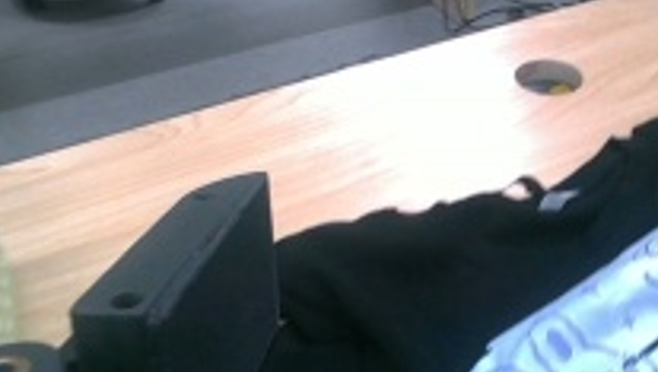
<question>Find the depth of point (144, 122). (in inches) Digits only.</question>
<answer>60.6</answer>
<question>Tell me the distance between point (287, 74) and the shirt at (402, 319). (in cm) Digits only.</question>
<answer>135.8</answer>
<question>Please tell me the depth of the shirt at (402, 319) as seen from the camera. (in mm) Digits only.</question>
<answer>312</answer>
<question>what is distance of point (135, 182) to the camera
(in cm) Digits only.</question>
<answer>43.8</answer>
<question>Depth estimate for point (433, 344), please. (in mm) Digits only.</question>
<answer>302</answer>
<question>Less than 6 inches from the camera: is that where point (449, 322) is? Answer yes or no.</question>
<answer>No</answer>
